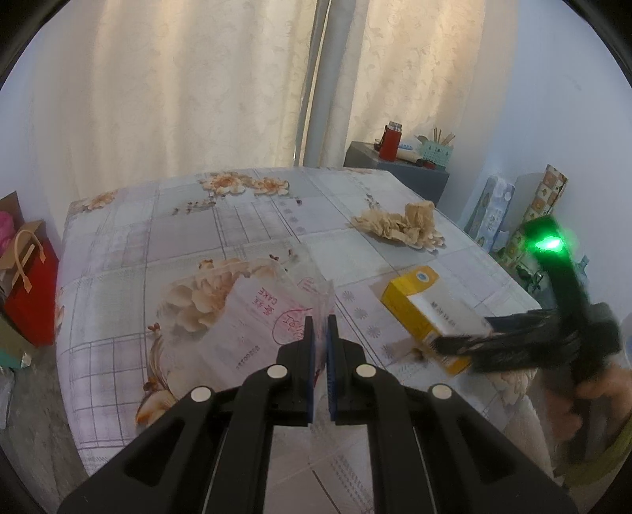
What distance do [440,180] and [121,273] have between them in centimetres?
138.0

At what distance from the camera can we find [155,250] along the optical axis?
0.831 ft

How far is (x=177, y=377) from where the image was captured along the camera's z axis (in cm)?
15.4

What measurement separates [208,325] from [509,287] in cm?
44.6

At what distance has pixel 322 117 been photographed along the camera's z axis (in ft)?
2.908

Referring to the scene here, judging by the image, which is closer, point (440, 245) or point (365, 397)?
point (365, 397)

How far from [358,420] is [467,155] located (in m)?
1.534

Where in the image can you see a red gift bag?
(32, 285)

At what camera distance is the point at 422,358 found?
0.675 ft

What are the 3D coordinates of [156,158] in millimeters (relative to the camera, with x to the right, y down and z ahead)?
(-616, -409, 722)

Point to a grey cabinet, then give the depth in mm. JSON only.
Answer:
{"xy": [419, 174], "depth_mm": 1073}

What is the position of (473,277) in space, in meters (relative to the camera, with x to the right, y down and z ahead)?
(0.244, 0.020, 0.320)

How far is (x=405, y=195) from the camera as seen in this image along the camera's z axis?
49.7cm

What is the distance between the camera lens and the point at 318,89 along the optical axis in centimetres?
80.3

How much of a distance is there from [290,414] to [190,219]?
0.319 meters

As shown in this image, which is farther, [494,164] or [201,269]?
[494,164]

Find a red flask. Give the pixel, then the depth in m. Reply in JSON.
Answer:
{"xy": [391, 142], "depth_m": 0.961}

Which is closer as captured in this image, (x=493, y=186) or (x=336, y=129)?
(x=336, y=129)

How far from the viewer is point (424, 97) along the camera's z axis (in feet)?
3.492

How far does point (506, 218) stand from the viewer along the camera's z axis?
127.9cm
